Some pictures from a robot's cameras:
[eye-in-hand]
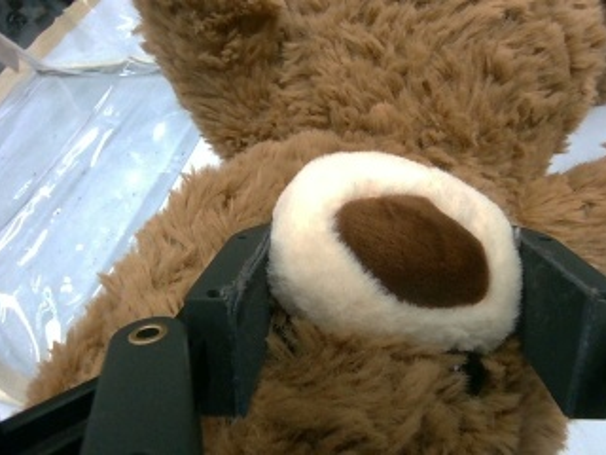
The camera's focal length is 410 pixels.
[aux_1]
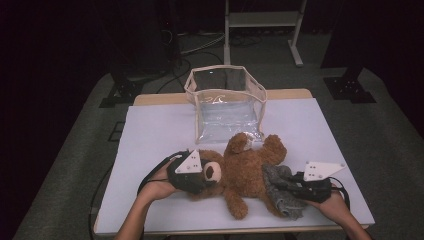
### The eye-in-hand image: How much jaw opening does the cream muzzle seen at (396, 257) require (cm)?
5.5

